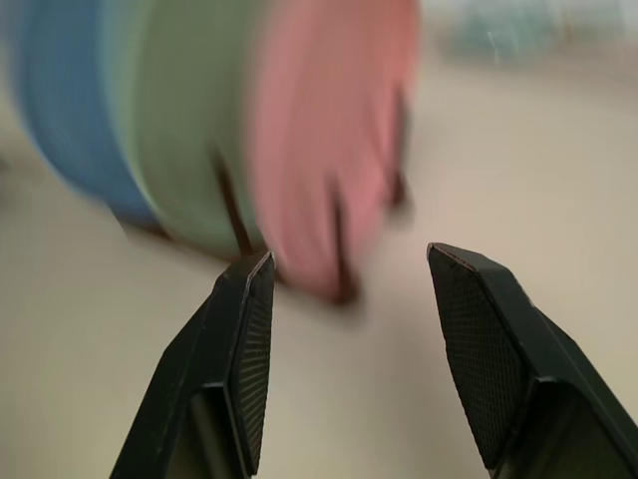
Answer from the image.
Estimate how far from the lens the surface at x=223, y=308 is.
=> Depth: 6.9 centimeters.
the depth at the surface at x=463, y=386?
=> Approximately 8.2 centimeters.
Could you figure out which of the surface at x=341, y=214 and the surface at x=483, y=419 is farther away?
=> The surface at x=341, y=214 is the farther one.
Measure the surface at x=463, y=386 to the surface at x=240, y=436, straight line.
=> 4.7 centimeters
